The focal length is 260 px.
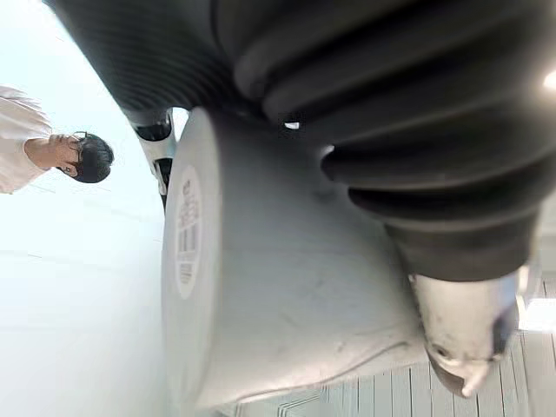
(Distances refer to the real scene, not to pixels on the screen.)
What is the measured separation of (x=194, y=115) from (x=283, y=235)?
4.9 centimetres

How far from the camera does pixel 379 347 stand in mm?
74

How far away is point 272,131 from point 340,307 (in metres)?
0.053

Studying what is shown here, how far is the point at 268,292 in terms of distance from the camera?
0.063 m

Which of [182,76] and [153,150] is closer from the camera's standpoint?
[182,76]

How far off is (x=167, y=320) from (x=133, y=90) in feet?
0.257

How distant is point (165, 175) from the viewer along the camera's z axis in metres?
0.121

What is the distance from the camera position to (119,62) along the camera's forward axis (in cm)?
6.9

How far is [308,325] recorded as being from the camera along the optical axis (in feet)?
0.218

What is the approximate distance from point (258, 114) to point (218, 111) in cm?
1.2

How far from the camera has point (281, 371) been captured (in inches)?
2.57

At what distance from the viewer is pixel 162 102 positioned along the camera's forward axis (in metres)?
0.083

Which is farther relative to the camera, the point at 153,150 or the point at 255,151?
the point at 153,150

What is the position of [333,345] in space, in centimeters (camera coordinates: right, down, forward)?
(1.3, 3.5, 7.0)

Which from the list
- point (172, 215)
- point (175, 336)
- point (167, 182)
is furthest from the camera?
point (167, 182)

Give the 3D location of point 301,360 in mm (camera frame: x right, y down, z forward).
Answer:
(4, 37, 66)

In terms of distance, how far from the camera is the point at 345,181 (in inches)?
2.68

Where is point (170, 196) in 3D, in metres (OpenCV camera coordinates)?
(-0.047, -0.007, 0.109)

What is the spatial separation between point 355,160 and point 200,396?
69 mm

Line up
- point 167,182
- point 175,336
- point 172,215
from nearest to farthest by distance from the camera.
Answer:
point 175,336 < point 172,215 < point 167,182

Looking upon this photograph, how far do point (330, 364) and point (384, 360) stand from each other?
0.061 feet

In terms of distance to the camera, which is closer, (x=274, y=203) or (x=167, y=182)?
(x=274, y=203)

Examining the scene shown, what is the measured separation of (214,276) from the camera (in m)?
0.061
